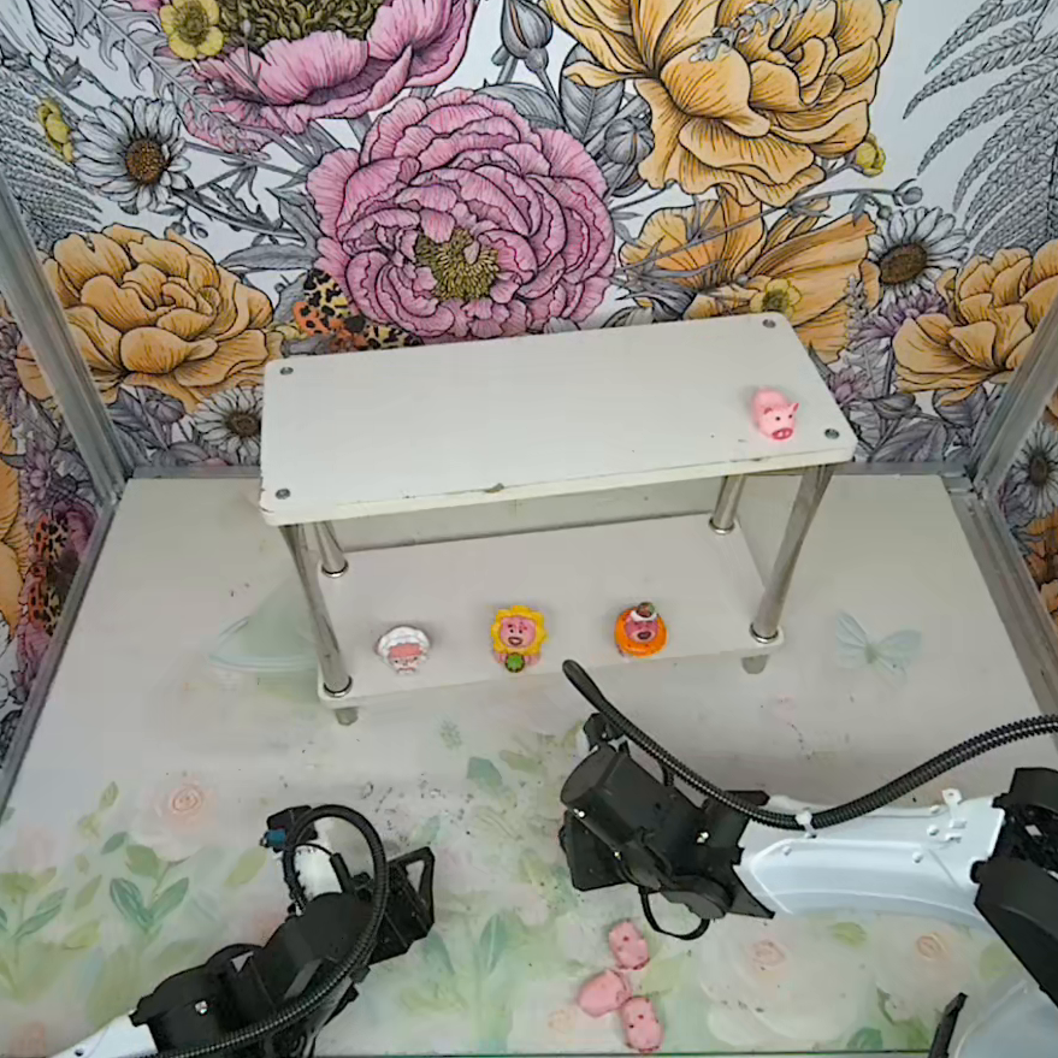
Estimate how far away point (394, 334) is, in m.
1.102
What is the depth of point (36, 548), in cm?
107.0
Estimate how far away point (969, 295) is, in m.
1.077
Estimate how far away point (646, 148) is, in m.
0.942
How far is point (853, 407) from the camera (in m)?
1.210
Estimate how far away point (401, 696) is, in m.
0.945
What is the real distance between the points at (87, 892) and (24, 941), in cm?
6.3
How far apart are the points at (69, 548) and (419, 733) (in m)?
0.529
